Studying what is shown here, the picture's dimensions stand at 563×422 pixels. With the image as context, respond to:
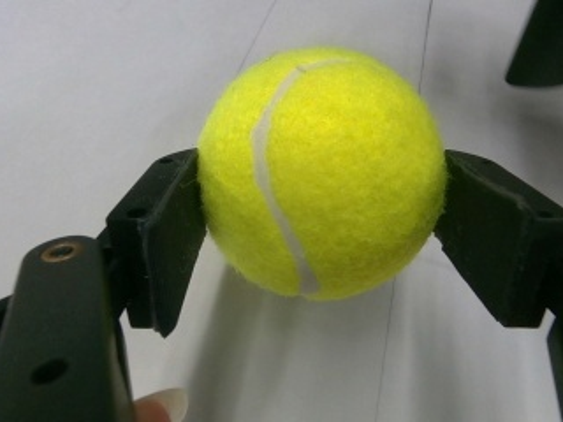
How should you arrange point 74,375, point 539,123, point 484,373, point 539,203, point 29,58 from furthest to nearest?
point 539,123, point 29,58, point 484,373, point 539,203, point 74,375

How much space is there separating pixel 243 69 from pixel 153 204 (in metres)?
0.139

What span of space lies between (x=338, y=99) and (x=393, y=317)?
0.319ft

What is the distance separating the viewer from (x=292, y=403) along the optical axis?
0.122 metres

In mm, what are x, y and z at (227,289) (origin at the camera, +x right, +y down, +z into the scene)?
(-19, 28, 137)

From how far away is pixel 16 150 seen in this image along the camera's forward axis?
15.2cm

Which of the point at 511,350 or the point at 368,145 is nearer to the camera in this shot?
the point at 368,145

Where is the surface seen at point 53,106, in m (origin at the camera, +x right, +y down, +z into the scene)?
(-0.097, -0.045, 0.165)

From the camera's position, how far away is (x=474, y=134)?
0.194 m

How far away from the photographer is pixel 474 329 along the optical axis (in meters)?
0.143

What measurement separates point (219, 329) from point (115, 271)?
0.221 feet

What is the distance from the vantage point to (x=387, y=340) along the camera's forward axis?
0.136 m

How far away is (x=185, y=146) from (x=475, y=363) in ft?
0.467

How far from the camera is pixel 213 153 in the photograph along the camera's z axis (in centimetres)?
7.8

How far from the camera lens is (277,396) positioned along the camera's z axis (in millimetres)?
123

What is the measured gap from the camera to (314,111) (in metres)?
0.070

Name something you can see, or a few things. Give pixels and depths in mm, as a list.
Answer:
- tennis ball (319,176): 69 mm

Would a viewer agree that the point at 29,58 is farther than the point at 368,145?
Yes
